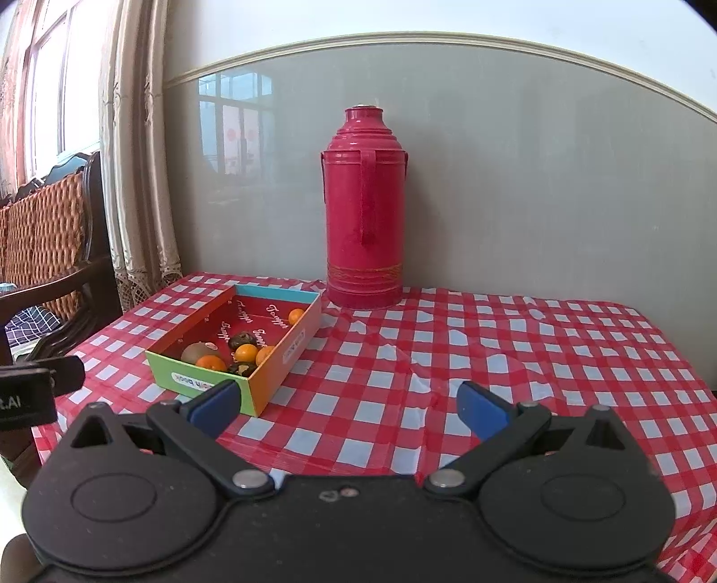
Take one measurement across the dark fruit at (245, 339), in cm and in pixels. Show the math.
True size ≈ 4.3 cm
Opposite edges: (227, 343), (256, 337)
Apparent size = √((256 − 227)² + (343 − 337)²) = 30 px
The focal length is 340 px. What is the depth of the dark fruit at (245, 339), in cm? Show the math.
Depth = focal length × true size / apparent size = 340 × 4.3 / 30 = 48.7 cm
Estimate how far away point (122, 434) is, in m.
0.063
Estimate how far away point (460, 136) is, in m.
0.569
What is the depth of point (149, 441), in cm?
7.5
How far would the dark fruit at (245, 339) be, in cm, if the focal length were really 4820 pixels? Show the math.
Depth = focal length × true size / apparent size = 4820 × 4.3 / 30 = 690.9 cm
